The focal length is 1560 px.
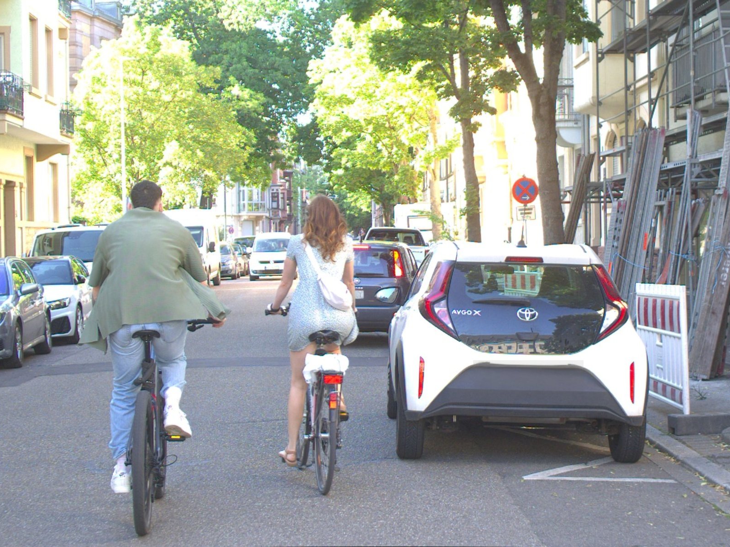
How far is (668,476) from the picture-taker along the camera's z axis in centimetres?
1058

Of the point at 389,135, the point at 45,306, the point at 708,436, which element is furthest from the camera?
the point at 389,135

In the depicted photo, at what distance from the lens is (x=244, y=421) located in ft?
44.1

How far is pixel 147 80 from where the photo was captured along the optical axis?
225 ft

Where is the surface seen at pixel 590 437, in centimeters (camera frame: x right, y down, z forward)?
(158, 114, 1091)

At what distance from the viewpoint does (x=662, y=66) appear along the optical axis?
31.4 meters

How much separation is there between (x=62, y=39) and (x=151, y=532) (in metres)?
36.2

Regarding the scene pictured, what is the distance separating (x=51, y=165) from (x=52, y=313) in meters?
23.9

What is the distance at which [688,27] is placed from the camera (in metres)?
26.5

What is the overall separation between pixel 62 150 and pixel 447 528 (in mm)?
38126

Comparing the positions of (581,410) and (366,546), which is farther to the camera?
(581,410)

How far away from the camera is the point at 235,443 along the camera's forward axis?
476 inches

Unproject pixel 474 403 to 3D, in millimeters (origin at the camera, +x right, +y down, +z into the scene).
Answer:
(722, 854, 10318)

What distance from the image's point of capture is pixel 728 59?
74.8ft

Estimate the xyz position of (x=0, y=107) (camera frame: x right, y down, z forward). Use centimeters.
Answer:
(-897, -405, 3854)

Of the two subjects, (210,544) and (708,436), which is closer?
(210,544)

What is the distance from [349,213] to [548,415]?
6.36 ft

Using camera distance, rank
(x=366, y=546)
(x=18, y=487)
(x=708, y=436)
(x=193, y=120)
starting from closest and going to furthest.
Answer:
(x=366, y=546) → (x=18, y=487) → (x=708, y=436) → (x=193, y=120)

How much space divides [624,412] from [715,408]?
14.2 ft

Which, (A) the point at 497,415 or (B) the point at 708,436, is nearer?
(A) the point at 497,415

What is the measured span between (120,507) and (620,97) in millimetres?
25913

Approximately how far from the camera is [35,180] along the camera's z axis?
4242 cm

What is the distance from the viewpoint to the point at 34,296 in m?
20.7
